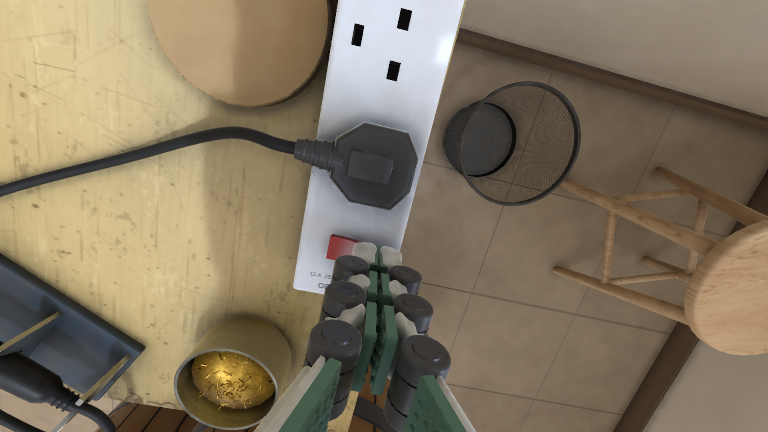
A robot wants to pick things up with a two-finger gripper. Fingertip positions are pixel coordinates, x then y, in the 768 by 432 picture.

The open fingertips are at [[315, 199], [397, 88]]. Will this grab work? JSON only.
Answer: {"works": true}

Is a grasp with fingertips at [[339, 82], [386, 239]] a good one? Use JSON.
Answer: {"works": true}

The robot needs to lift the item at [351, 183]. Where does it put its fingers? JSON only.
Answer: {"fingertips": [[342, 226], [360, 80]]}

